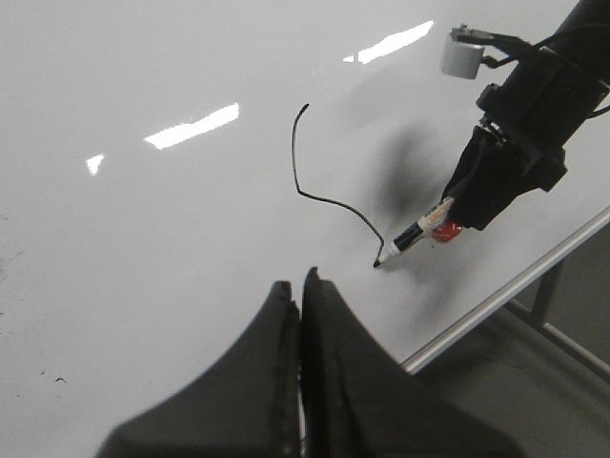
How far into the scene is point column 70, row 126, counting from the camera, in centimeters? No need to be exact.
33 centimeters
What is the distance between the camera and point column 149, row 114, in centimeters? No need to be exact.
35 centimeters
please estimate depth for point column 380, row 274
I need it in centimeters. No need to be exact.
44 centimeters
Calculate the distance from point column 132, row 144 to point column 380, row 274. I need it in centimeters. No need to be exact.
25 centimeters
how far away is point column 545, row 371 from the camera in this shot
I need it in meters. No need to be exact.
1.26 meters
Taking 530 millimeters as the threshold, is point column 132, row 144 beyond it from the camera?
No
